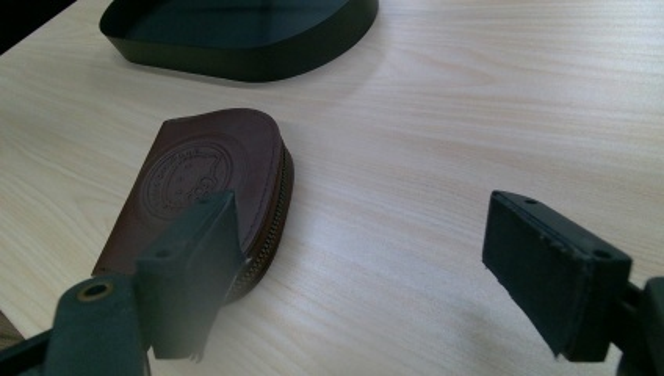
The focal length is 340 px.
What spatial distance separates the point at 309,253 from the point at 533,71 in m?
0.162

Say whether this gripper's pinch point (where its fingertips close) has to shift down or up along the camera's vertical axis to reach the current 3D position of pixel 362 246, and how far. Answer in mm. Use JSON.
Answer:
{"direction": "down", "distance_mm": 21}

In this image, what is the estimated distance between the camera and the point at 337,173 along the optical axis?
18.9 cm

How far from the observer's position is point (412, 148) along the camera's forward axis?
0.607 feet

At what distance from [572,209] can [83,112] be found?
369 millimetres

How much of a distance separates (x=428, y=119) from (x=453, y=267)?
87 millimetres

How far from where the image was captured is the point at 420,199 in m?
0.166

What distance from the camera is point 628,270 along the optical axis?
6.2cm

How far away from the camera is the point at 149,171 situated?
185mm

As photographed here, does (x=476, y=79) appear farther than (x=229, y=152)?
Yes

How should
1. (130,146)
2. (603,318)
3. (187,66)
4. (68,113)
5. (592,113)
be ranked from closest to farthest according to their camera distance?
(603,318) < (592,113) < (130,146) < (187,66) < (68,113)

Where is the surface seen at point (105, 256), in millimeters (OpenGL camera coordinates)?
(-111, -34, -166)

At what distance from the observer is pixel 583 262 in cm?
6.3

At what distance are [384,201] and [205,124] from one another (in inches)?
4.39

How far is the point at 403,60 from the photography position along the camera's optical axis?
22.8 cm

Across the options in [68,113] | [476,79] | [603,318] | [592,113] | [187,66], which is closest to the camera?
[603,318]

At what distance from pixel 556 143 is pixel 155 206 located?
0.655 feet

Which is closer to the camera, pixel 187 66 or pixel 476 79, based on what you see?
pixel 476 79

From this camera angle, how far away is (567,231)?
7.3 cm

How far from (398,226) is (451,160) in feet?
0.149

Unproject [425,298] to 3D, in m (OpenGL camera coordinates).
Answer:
(0.039, -0.046, -0.140)

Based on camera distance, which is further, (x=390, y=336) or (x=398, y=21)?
(x=398, y=21)

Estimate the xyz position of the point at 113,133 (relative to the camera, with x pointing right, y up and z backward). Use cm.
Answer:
(-17.4, 4.3, -27.0)

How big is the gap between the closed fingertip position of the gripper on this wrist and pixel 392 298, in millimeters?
54

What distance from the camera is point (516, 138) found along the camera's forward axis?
0.171 m

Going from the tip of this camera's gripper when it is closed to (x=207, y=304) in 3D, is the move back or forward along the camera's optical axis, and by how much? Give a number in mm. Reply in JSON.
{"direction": "back", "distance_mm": 36}

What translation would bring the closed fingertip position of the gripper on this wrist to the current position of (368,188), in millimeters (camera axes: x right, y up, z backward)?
(11, 6, -65)
